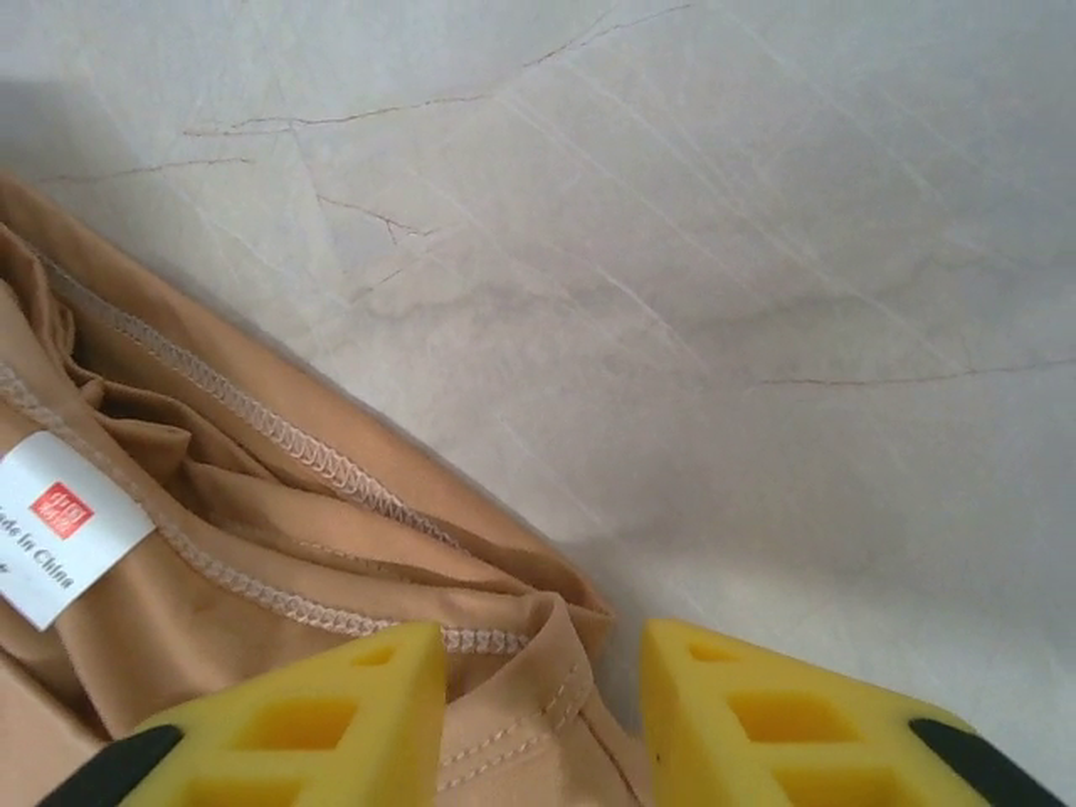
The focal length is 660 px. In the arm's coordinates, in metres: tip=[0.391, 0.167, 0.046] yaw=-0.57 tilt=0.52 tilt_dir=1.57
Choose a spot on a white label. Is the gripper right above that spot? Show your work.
White label: at (69, 522)
Going straight down, the gripper lands at: (584, 598)
Error right in the picture: about -0.086 m
Error up in the picture: about 0.015 m
Picture right, in the arm's axes = (cos(yaw), sin(yaw)) = (cos(-0.57), sin(-0.57)) = (0.842, -0.540)
Picture up, in the arm's axes = (-sin(yaw), cos(yaw)) = (0.540, 0.842)
Move = error right * picture right + error up * picture up = -0.086 * (0.842, -0.540) + 0.015 * (0.540, 0.842) = (-0.064, 0.059) m
New position = tip + move = (0.391, 0.167) + (-0.064, 0.059) = (0.327, 0.226) m
Length of the move = sqrt((-0.064)^2 + 0.059^2) = 0.087 m
Lined up (within 0.02 m)? 0.087 >= 0.02, so no
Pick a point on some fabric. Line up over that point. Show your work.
Fabric: at (311, 530)
Going straight down, the gripper lands at: (584, 598)
Error right in the picture: about -0.055 m
Error up in the picture: about 0.010 m
Picture right, in the arm's axes = (cos(yaw), sin(yaw)) = (cos(-0.57), sin(-0.57)) = (0.842, -0.540)
Picture up, in the arm's axes = (-sin(yaw), cos(yaw)) = (0.540, 0.842)
Move = error right * picture right + error up * picture up = -0.055 * (0.842, -0.540) + 0.010 * (0.540, 0.842) = (-0.041, 0.038) m
New position = tip + move = (0.391, 0.167) + (-0.041, 0.038) = (0.350, 0.205) m
Length of the move = sqrt((-0.041)^2 + 0.038^2) = 0.056 m
Lined up before moving (within 0.02 m)? 0.056 >= 0.02, so no
